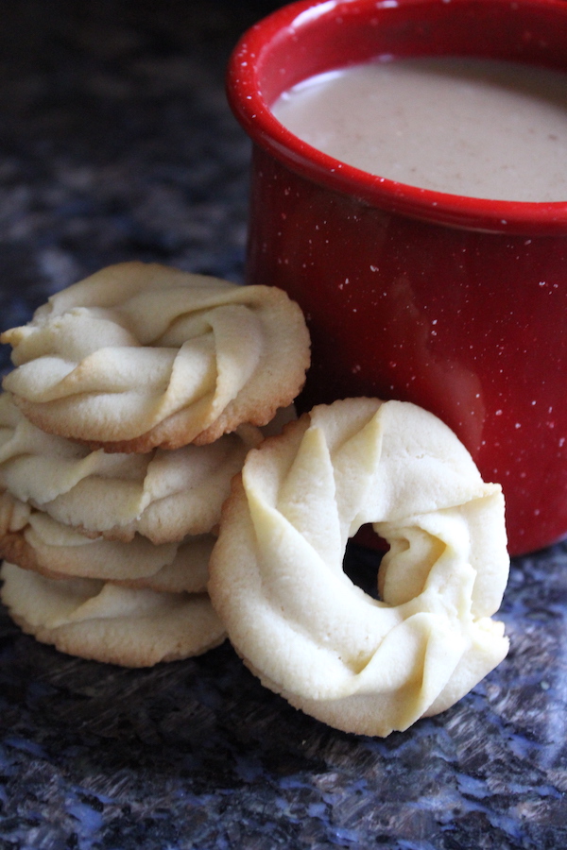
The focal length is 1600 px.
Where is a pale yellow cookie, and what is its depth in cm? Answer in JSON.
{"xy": [416, 571], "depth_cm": 28.1}
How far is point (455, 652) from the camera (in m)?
0.274
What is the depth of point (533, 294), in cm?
27.9
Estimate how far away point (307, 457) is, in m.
0.278
